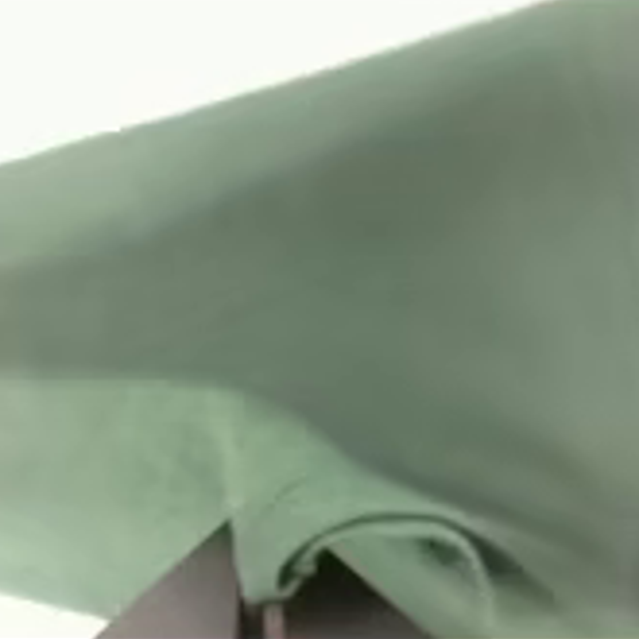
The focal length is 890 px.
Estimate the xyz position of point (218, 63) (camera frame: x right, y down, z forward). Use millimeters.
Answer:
(-29, -73, 258)

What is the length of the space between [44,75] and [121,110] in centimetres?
3.7

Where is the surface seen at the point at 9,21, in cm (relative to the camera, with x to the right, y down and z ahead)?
(-10.5, -10.1, 30.0)

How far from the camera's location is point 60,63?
29.2cm

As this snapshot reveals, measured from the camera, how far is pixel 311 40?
0.240 meters

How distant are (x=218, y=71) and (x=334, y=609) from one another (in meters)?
0.170

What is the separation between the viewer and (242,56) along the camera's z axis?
0.253 m

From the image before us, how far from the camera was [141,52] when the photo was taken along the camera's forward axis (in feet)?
0.894

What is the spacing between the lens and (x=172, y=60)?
0.267 metres

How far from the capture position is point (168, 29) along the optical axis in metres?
0.265

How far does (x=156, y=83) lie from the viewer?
0.272m

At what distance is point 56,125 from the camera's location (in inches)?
11.74

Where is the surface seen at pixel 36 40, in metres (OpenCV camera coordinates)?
(-0.094, -0.093, 0.295)

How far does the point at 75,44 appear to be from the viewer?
0.939 feet
